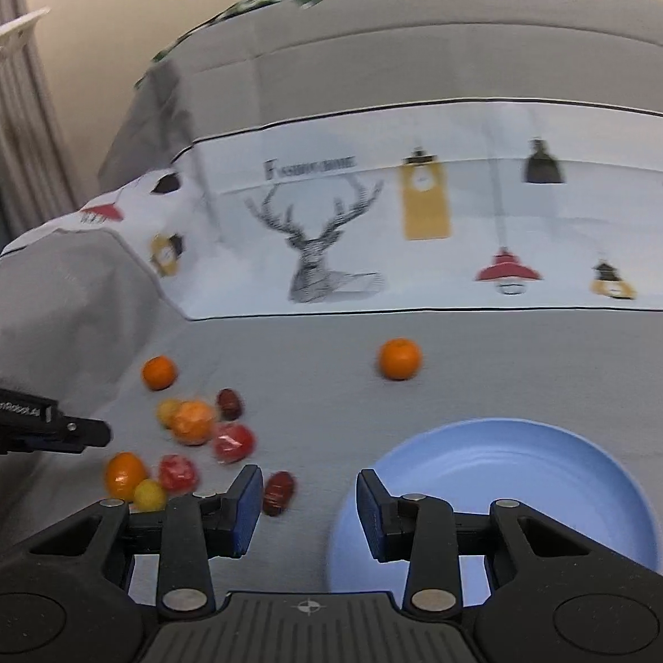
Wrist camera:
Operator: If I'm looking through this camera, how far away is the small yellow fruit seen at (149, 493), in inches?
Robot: Around 11.5 inches.
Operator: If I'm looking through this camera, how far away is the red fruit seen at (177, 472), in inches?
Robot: Around 11.8 inches.
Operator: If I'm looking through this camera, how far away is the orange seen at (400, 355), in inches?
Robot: Around 14.6 inches.
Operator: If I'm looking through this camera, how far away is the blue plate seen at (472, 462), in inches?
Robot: Around 10.9 inches.
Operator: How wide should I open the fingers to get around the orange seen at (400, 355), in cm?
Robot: Around 3.9 centimeters.
